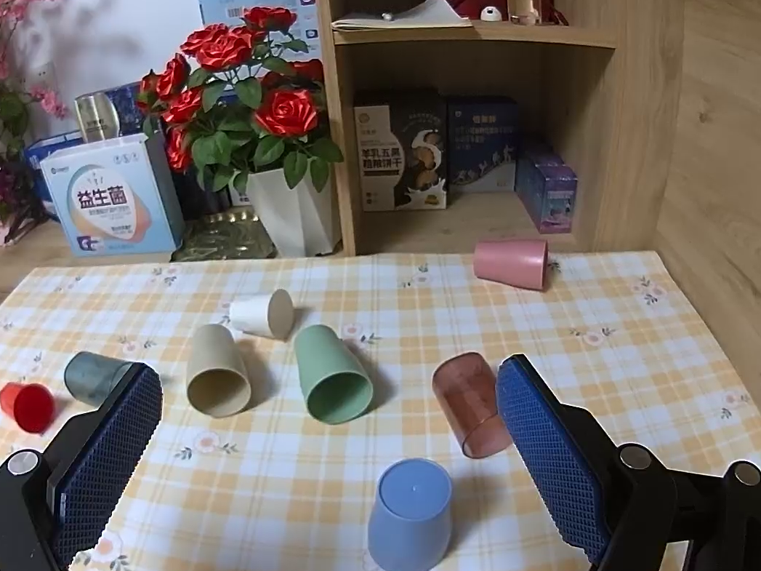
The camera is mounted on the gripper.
If this photo were converted to a disparity image with closer points shown lighter, which would be lighter, the blue cup seen at column 411, row 525 or the brown cup seen at column 463, row 381?
the blue cup
Does nudging the pink cup seen at column 515, row 262 on its right side, as the camera sees it, move it closer or farther, relative to the green cup seen at column 338, row 397?
closer
Reading the photo as a north-up map, which of the brown cup seen at column 463, row 381 or the pink cup seen at column 515, row 262 would you reach first when walking in from its northern edge?
the pink cup
Reading the scene left to right like a line of text, which comes first, the green cup seen at column 338, row 397 or the pink cup seen at column 515, row 262?
the green cup
Would the camera flash's light be stronger by the time it reached the pink cup seen at column 515, row 262 than at the blue cup seen at column 411, row 525?
no
